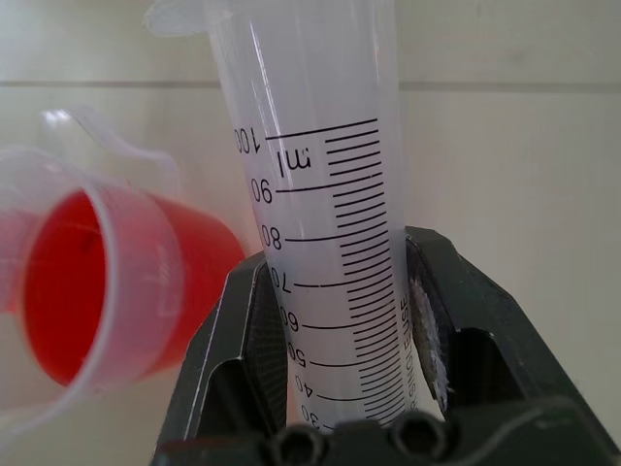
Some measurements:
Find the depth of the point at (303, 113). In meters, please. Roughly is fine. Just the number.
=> 0.07
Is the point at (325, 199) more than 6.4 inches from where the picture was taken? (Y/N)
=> N
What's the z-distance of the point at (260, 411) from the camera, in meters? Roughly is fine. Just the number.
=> 0.06
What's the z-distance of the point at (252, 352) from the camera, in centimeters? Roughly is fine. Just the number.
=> 6
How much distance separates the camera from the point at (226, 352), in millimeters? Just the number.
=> 61
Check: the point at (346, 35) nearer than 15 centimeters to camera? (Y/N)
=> Y
